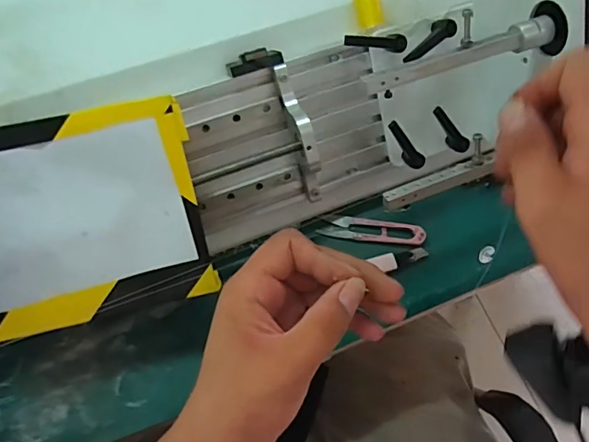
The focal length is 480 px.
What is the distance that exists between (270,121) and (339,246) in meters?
0.132

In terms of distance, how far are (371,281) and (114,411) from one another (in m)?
0.250

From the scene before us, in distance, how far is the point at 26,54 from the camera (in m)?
0.372

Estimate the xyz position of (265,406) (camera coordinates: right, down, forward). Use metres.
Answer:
(-0.016, 0.102, 0.268)

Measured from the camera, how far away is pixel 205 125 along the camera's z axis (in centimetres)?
37.4

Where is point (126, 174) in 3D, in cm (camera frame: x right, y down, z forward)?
(-11.8, -3.3, 34.5)

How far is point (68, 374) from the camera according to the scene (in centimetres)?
42.0

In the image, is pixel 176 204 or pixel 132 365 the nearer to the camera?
pixel 176 204

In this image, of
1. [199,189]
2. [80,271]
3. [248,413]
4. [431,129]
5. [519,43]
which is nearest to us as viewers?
[248,413]

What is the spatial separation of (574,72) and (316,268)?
0.586ft

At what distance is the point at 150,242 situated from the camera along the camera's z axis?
357 millimetres

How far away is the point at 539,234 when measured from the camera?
0.783ft

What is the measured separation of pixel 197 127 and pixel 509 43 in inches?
9.12

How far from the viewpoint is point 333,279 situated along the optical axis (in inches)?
11.47

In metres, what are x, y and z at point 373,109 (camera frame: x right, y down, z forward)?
(0.068, -0.097, 0.409)

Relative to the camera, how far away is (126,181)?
1.134 ft

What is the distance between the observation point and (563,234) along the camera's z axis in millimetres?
233

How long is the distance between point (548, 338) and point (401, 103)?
8.83 inches

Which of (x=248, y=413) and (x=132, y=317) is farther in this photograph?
(x=132, y=317)

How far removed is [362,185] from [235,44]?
0.165 meters

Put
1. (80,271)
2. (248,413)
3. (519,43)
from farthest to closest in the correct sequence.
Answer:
(80,271) > (519,43) > (248,413)

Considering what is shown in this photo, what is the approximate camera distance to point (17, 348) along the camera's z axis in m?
0.418
